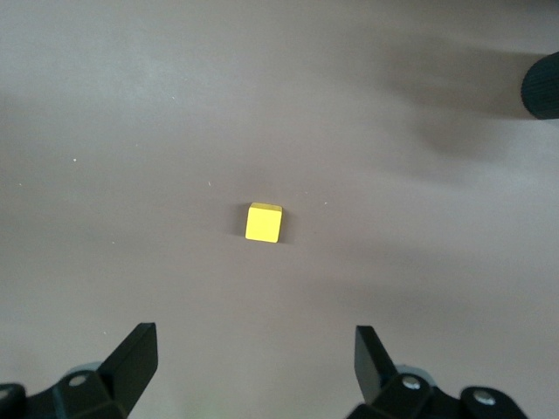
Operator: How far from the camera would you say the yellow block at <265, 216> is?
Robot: 20.0 inches
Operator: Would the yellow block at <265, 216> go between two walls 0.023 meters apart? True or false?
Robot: false
